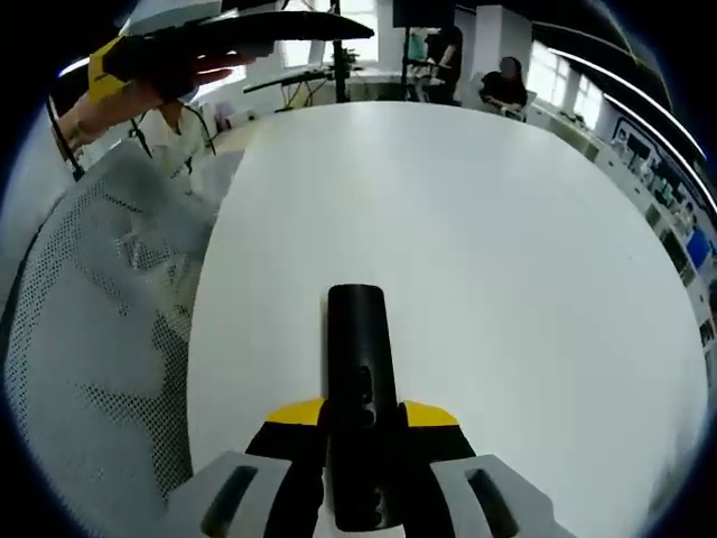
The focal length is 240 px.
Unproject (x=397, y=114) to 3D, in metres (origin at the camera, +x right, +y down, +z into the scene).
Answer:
(0.087, -0.403, 0.446)

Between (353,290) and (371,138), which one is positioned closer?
(353,290)

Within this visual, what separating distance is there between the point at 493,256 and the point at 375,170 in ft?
0.58

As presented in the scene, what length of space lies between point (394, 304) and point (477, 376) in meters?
0.08

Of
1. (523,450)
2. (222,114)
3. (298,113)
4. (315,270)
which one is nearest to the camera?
(523,450)

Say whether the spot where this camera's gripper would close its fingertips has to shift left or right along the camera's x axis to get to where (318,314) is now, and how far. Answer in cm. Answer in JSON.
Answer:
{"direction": "left", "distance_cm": 4.0}

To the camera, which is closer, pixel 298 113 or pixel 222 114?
pixel 298 113

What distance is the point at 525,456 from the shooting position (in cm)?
9.6

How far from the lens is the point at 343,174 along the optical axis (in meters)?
0.27

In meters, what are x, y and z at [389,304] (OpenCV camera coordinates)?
(0.021, 0.013, 0.167)

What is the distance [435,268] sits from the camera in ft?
0.60

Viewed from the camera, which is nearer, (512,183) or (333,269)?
(333,269)

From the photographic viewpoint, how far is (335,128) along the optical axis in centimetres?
38.4

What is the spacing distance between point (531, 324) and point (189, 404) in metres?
0.27

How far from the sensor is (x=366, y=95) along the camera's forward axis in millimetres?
1715

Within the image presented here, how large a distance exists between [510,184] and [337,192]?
9.76 inches

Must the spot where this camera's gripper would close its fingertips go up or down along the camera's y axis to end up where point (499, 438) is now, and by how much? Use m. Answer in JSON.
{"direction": "down", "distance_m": 0.042}

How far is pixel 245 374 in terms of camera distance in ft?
0.45

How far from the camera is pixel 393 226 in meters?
0.21

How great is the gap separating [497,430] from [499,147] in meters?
0.49

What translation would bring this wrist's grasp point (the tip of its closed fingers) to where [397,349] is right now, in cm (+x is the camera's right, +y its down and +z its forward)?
(1.3, -1.4, 2.0)

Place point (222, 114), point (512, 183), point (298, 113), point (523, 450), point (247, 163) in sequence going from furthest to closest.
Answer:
1. point (222, 114)
2. point (298, 113)
3. point (247, 163)
4. point (512, 183)
5. point (523, 450)

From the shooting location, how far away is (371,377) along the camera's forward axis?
116mm

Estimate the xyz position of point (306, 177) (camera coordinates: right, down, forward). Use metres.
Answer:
(-0.068, -0.136, 0.269)

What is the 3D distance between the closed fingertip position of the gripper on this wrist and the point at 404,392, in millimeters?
19

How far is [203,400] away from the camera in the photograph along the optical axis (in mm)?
124

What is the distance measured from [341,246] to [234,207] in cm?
15.2
